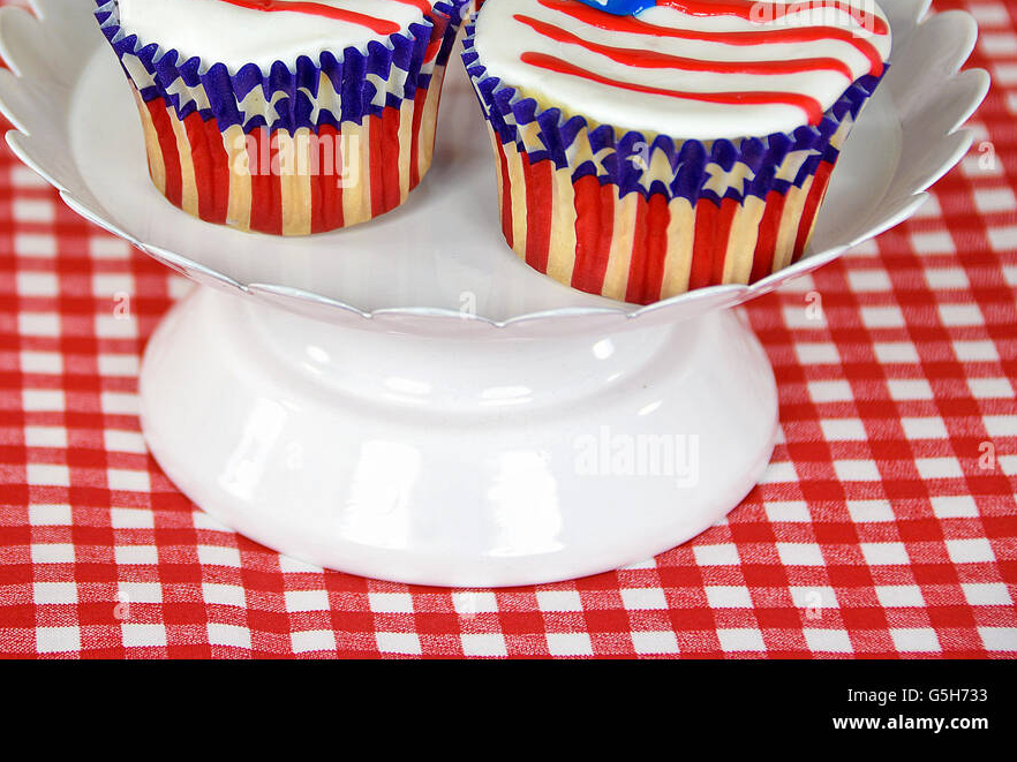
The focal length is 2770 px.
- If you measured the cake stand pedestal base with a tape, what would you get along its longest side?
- ~11.1 cm.
